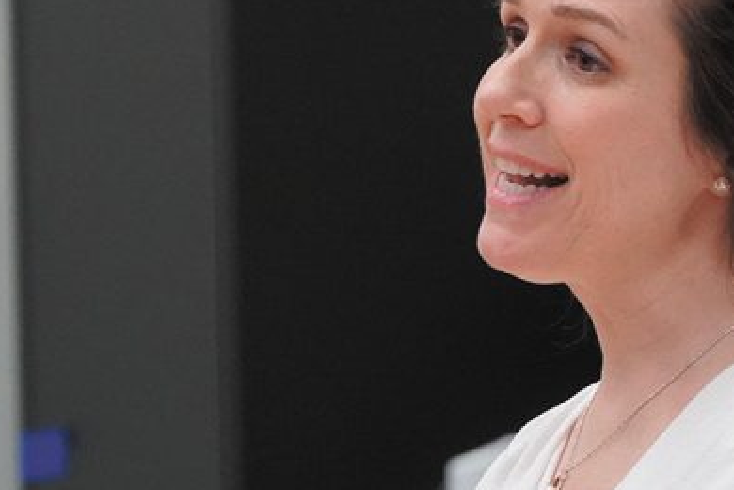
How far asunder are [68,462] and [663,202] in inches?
177

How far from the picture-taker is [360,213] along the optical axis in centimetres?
703

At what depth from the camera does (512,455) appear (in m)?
3.04

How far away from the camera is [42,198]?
23.5 feet

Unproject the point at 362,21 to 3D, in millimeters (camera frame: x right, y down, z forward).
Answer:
(-8, -354, 7057)

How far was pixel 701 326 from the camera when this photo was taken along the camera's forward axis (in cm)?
275

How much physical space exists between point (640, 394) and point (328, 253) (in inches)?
166

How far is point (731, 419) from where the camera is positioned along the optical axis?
253 cm

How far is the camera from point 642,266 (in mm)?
2769

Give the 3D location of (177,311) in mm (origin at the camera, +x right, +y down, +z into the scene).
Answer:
(-298, 105, 6982)

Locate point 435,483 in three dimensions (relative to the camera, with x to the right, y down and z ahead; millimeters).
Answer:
(110, 380, 7080)

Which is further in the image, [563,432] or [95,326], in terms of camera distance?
[95,326]

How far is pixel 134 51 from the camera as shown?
7038 millimetres

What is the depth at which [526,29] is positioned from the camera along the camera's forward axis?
2.82 m

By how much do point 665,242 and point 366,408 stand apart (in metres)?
4.28

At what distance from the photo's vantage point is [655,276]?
2.78 m

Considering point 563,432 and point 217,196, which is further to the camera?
point 217,196

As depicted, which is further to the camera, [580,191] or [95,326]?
[95,326]

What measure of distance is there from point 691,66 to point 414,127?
174 inches

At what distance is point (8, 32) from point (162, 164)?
67cm

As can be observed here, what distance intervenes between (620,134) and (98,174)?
444 cm
